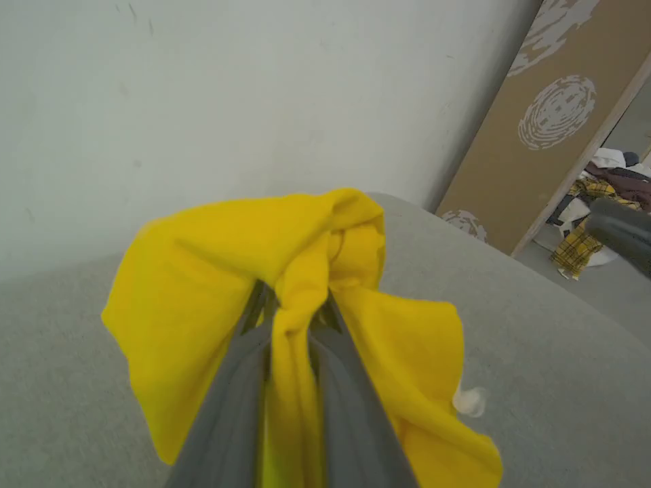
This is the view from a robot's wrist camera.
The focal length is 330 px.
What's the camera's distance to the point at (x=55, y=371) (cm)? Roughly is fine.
22 centimeters
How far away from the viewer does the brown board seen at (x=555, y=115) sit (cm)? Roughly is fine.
76 centimeters
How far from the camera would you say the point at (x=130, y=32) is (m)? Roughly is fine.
0.32 meters
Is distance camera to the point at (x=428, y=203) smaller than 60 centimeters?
no
